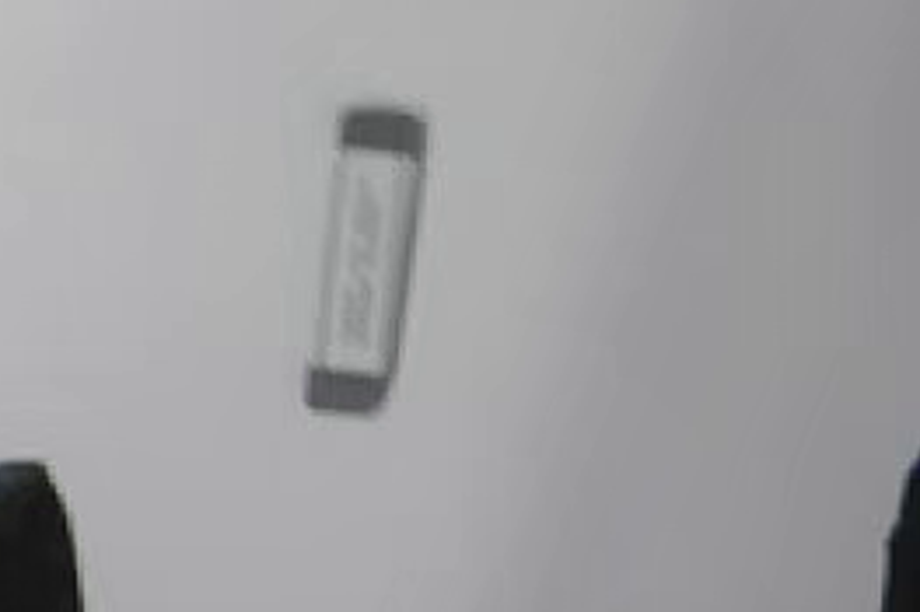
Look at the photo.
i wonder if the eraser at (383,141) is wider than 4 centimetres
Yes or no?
no
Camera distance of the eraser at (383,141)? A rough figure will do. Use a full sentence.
From the lens, the eraser at (383,141) is about 33 centimetres away.
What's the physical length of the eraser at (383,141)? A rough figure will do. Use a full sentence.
The maximum extent of the eraser at (383,141) is roughly 6 centimetres.
